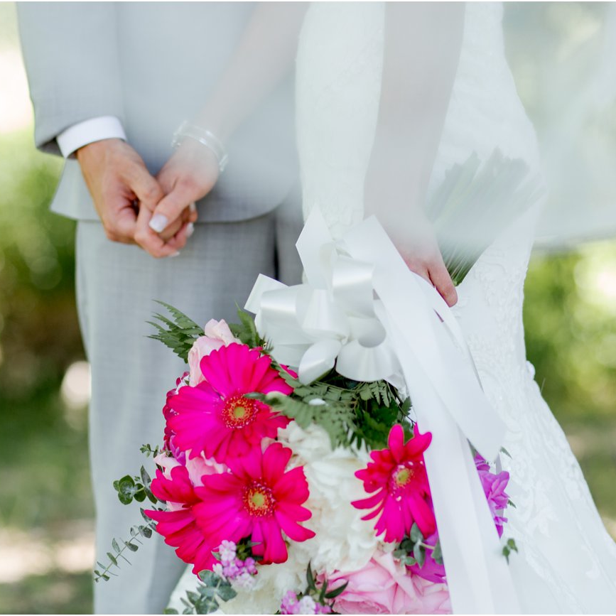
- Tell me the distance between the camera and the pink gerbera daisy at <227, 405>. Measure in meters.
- approx. 1.0 m
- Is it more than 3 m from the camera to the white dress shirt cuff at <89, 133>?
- no
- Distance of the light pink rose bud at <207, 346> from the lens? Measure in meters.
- approx. 1.1 m
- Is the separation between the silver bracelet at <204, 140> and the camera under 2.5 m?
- yes
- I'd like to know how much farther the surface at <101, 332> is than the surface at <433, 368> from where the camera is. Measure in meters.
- approx. 0.6 m
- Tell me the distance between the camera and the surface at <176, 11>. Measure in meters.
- approx. 1.5 m
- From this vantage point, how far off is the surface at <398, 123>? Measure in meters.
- approx. 1.1 m
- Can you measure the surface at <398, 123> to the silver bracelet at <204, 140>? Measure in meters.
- approx. 0.4 m
